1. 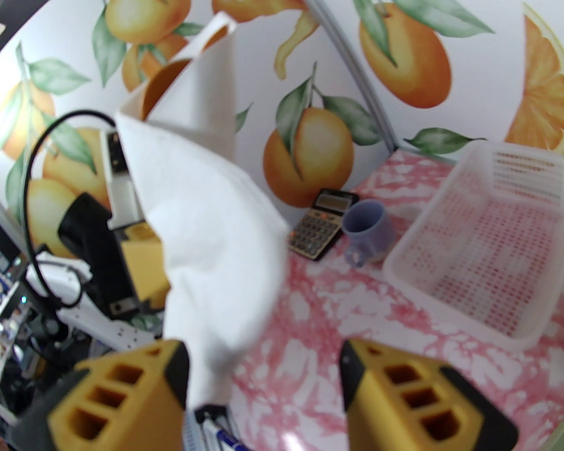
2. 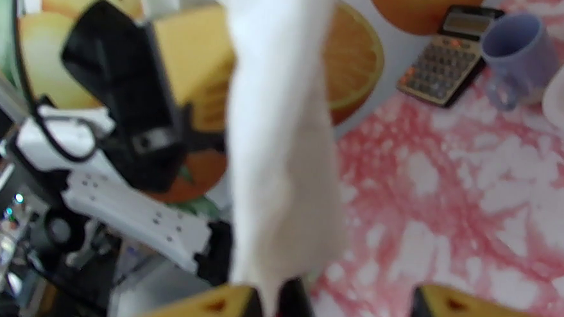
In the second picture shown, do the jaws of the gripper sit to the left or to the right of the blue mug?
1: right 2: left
2
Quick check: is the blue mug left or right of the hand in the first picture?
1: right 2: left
1
